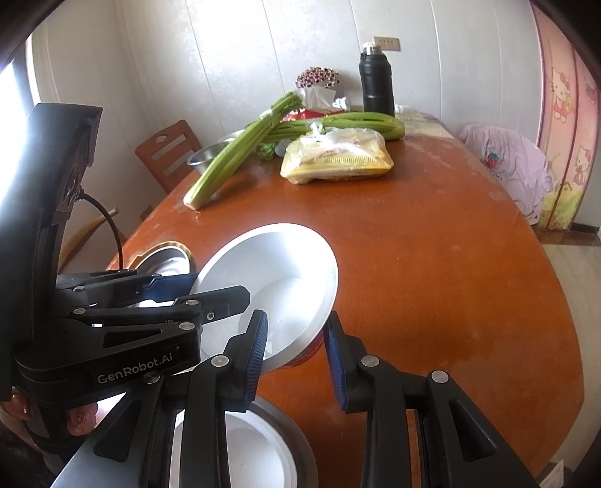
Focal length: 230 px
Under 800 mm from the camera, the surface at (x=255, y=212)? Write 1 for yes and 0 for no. 1
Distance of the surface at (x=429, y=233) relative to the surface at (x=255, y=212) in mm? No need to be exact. Looks like 285 mm.
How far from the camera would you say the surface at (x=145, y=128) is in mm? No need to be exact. 1042 mm, roughly.
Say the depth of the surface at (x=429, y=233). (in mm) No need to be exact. Close to 285 mm.
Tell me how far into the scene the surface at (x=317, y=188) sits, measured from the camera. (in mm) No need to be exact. That's 415 mm.
